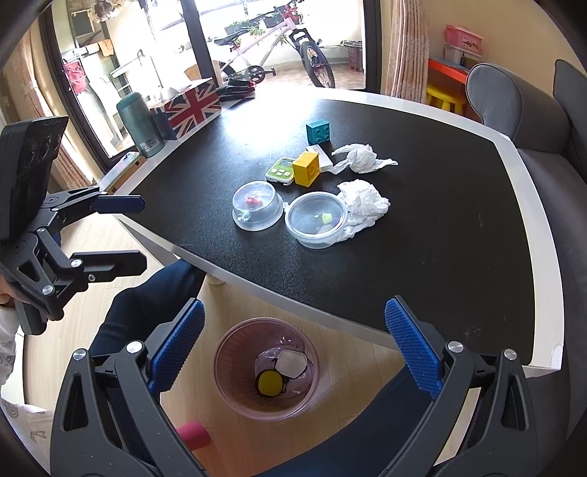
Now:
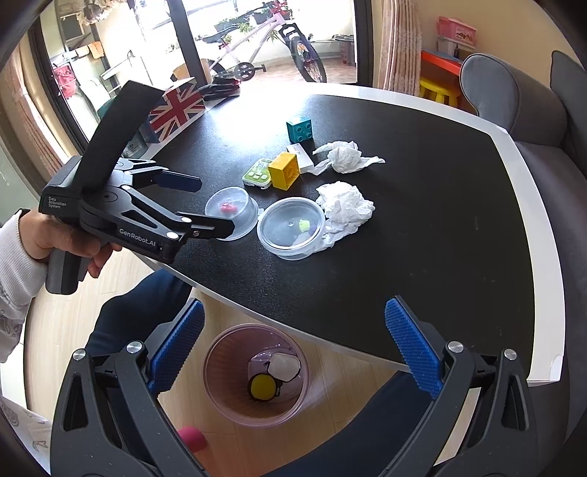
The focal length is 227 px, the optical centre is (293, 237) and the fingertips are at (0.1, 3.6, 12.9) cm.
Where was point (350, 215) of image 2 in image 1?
[369, 209]
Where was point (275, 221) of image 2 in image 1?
[301, 212]
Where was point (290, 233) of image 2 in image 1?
[315, 223]
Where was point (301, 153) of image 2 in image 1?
[321, 154]
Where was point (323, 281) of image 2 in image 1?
[345, 267]
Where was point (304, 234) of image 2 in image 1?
[327, 226]
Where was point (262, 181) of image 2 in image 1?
[285, 177]
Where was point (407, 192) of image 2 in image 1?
[418, 191]
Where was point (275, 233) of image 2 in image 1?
[302, 224]
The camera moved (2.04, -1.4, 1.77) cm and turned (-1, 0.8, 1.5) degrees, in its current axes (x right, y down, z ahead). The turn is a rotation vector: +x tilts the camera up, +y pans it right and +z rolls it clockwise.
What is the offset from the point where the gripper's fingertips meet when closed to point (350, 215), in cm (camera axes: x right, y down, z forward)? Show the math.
In image 1: (369, 209)
Lens distortion: too large to triangulate
Estimated depth ≈ 19.6 cm
Right of the camera ≈ 5.1 cm
Down from the camera ≈ -1.9 cm
From the fingertips = (right, down, depth) - fingertips = (5.1, -1.9, 19.6) - (0.1, 3.6, 12.9) = (5.0, -5.5, 6.7) cm
Is that point where the fingertips would close? no
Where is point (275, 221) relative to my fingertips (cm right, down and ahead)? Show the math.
In image 1: (301, 212)
Lens distortion: small
Corrected for the turn = (301, 212) rotated by (1, -0.8, -1.5) degrees = (297, 208)
Parallax in x = 297 - 275 = 22 px
Pixels from centre = 297 - 293 = 4 px
Depth = (focal length · move right - pixels from centre · move ahead) / parallax = (227 · 2.04 - 4 · 1.77) / 22 = (463.08 - 7.08) / 22 = 456 / 22 = 20.7 cm
Right of the camera = (x - centre x) · depth / focal length = (275 - 293) · 20.7 / 227 = -1.6 cm
Down from the camera = (y - centre y) · depth / focal length = (221 - 237) · 20.7 / 227 = -1.5 cm
From the fingertips = (right, down, depth) - fingertips = (-1.6, -1.5, 20.7) - (0.1, 3.6, 12.9) = (-1.7, -5.1, 7.8) cm
Is that point where the fingertips would close? no
